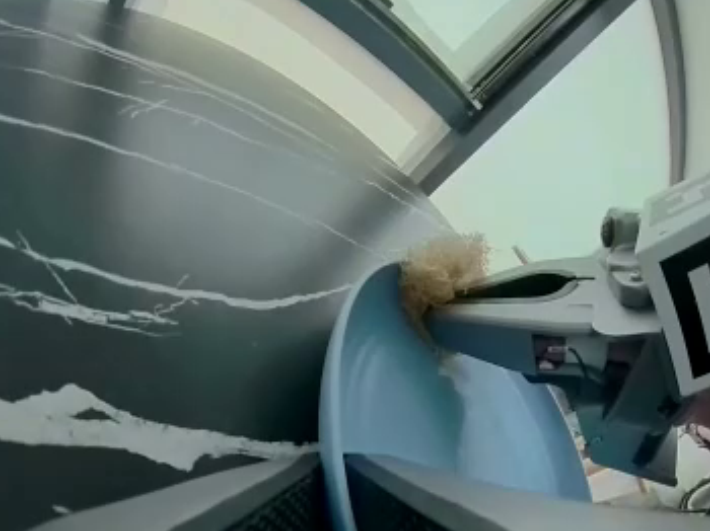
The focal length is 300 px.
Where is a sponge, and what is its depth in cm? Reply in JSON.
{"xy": [449, 266], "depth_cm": 19.1}
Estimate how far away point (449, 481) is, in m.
0.082
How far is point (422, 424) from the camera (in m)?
0.154
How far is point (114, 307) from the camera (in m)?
0.098
